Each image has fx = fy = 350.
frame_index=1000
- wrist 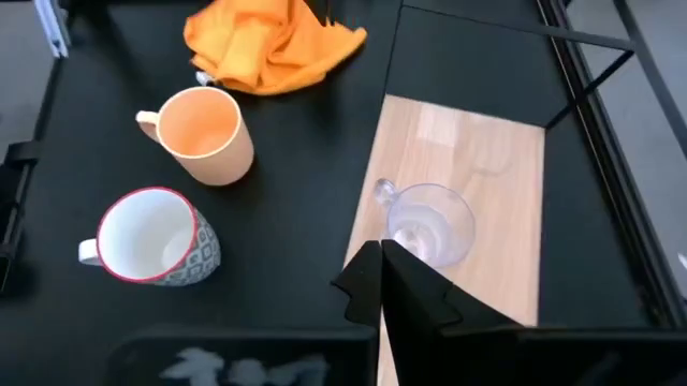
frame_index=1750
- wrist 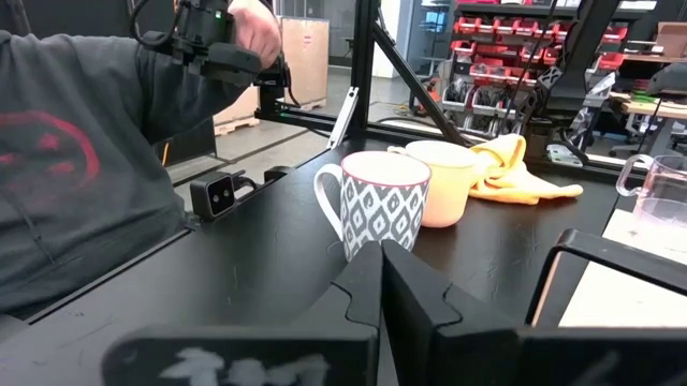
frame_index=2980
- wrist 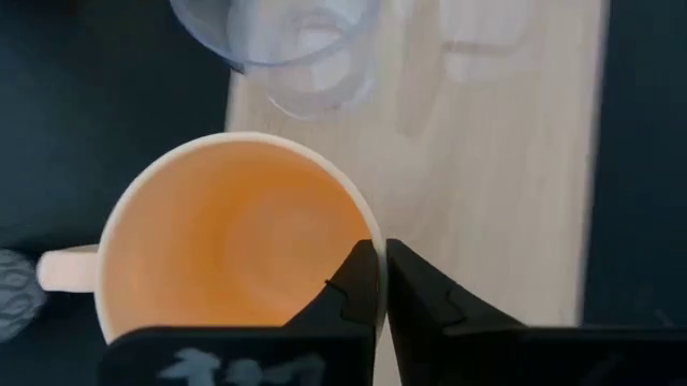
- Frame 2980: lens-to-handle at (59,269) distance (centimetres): 11.7
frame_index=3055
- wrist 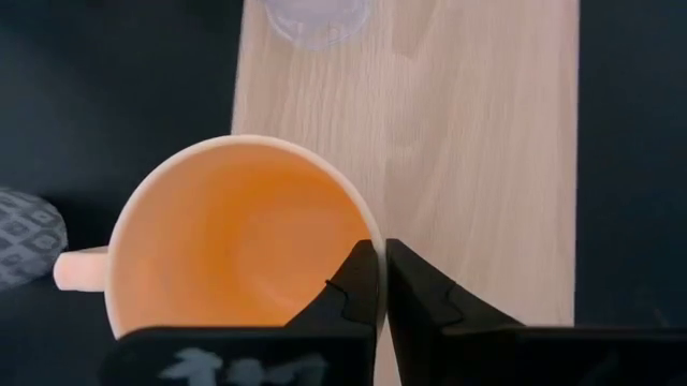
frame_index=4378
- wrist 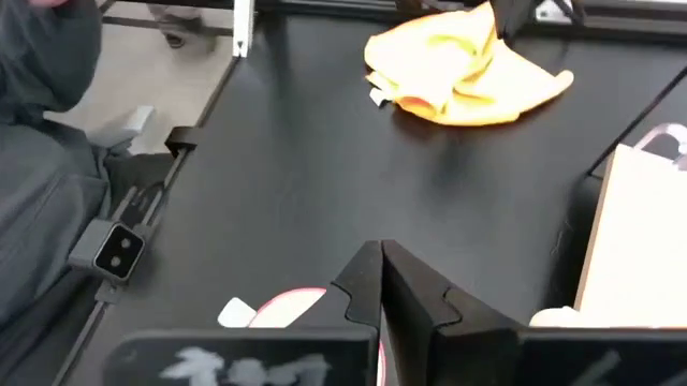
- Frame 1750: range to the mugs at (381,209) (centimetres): 30.1
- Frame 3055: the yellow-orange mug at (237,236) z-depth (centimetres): 15.1
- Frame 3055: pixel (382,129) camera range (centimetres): 20.2
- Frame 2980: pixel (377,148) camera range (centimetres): 19.0
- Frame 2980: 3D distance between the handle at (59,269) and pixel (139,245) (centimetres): 3.2
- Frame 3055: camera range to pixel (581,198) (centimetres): 21.2
